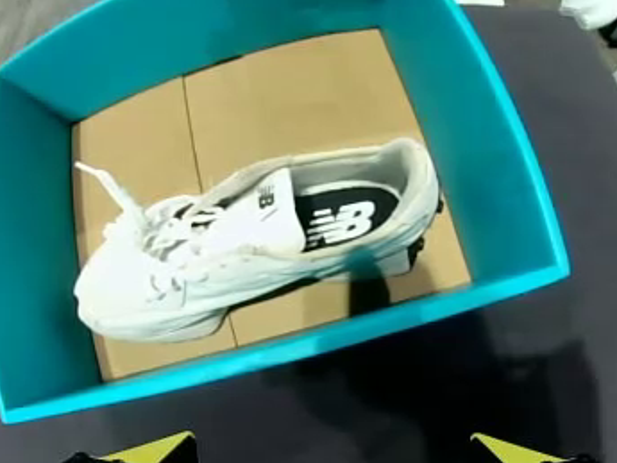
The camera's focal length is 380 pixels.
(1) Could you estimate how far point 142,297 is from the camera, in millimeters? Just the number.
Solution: 239
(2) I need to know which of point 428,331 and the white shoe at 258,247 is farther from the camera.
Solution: point 428,331
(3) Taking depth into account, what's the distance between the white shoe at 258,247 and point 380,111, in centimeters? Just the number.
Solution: 20.6
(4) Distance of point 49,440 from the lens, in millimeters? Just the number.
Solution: 294
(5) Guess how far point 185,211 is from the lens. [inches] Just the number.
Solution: 9.9
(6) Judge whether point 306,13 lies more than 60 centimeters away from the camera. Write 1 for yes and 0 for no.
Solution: 0
